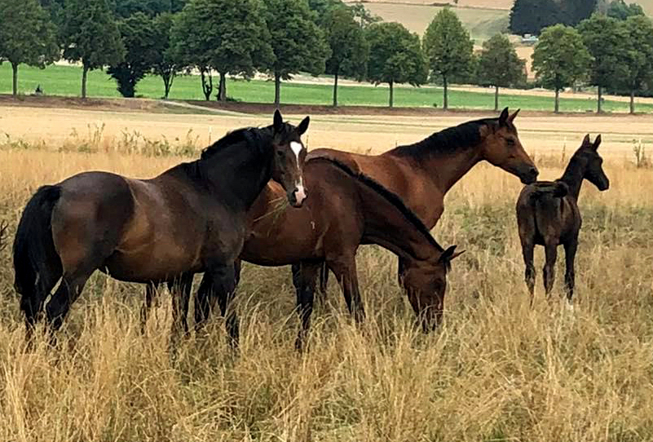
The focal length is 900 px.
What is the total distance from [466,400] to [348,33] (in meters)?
75.2

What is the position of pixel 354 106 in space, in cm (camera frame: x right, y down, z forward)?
(216, -891, 6981)

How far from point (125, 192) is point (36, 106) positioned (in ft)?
165

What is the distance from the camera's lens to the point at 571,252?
939 cm

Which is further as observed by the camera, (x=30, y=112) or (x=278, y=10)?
(x=278, y=10)

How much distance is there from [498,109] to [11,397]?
74.3m

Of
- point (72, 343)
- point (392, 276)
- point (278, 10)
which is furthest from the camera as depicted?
point (278, 10)

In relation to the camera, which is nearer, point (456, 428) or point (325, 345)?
point (456, 428)

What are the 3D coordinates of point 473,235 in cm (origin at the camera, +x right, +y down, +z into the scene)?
(186, 18, 1135)

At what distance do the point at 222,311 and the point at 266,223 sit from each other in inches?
44.5

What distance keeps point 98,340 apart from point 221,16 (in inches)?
2647

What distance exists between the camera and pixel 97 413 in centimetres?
462

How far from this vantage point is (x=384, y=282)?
8.66 meters

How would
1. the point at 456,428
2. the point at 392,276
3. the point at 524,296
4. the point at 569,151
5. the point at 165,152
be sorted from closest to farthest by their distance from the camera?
1. the point at 456,428
2. the point at 524,296
3. the point at 392,276
4. the point at 165,152
5. the point at 569,151

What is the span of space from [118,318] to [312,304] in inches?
75.4

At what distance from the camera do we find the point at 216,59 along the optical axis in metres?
67.9

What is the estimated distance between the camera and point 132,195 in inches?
234

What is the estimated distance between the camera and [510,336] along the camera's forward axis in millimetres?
6293

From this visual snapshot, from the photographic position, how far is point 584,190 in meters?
14.9

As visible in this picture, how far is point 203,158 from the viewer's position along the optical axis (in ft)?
22.3

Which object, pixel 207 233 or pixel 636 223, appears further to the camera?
pixel 636 223

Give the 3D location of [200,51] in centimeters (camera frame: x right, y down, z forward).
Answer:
(-970, -1307, 6938)

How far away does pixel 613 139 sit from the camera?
3956 centimetres
